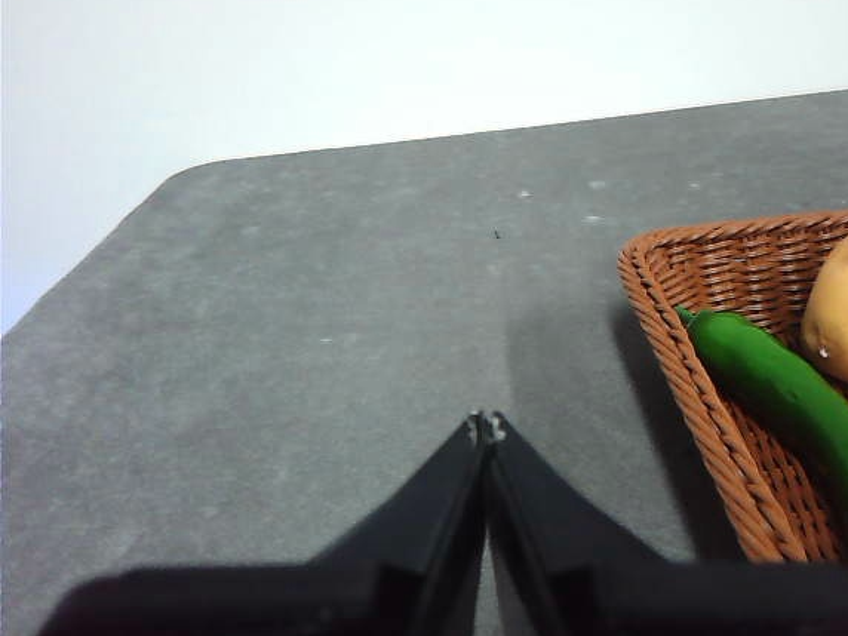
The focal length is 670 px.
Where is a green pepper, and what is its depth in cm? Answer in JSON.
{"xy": [768, 378], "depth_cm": 27.9}
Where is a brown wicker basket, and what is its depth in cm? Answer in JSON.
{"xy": [752, 267], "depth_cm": 35.4}
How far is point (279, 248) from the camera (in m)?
0.540
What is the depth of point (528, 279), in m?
0.455
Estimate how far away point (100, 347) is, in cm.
43.2
